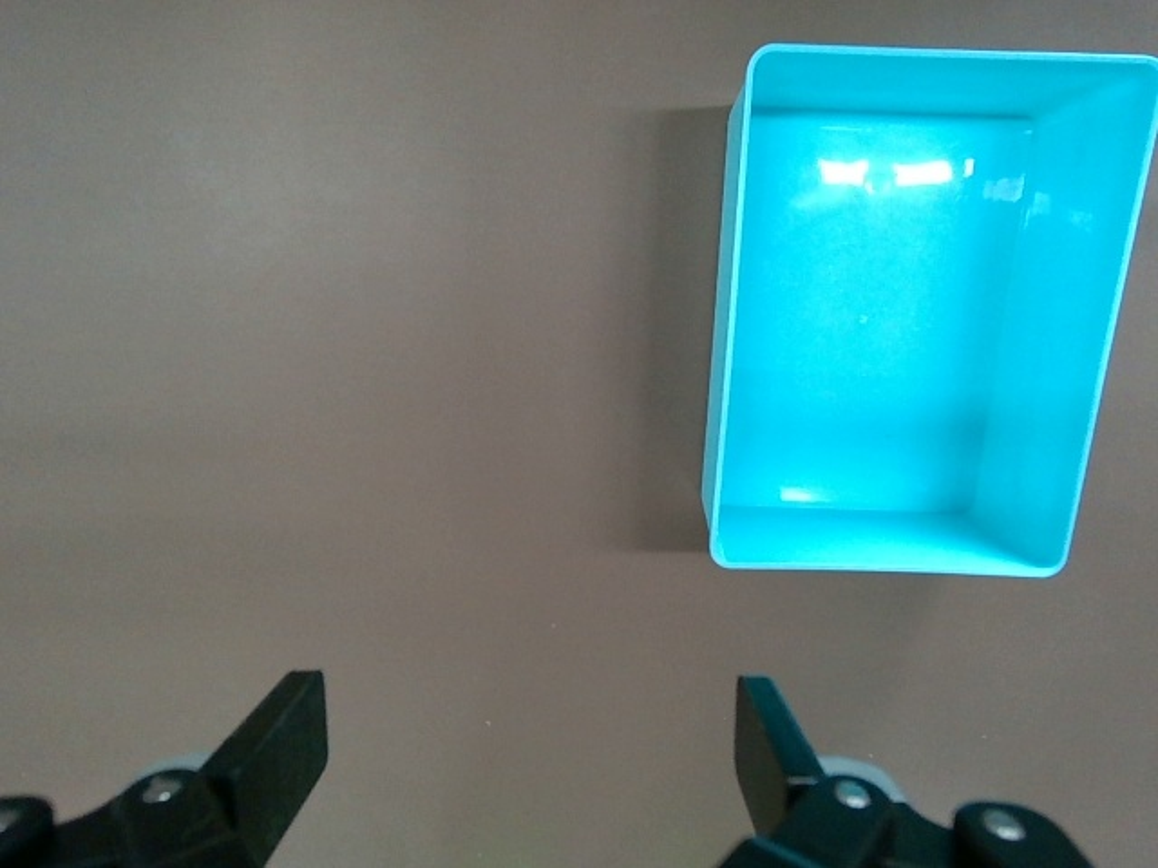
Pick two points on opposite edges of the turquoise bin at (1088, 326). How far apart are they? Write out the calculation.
True size ≈ 31.8 cm
Edge pixels: (911, 569), (948, 52)
Size in pixels = √((948 - 911)² + (569 - 52)²) = 518 px
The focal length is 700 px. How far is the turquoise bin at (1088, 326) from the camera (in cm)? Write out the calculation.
Depth = focal length × true size / size in pixels = 700 × 31.8 / 518 = 43.0 cm
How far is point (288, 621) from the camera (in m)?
0.592
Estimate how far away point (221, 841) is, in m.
0.094
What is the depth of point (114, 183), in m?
0.510
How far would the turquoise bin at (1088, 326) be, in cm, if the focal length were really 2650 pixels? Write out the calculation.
Depth = focal length × true size / size in pixels = 2650 × 31.8 / 518 = 162.7 cm
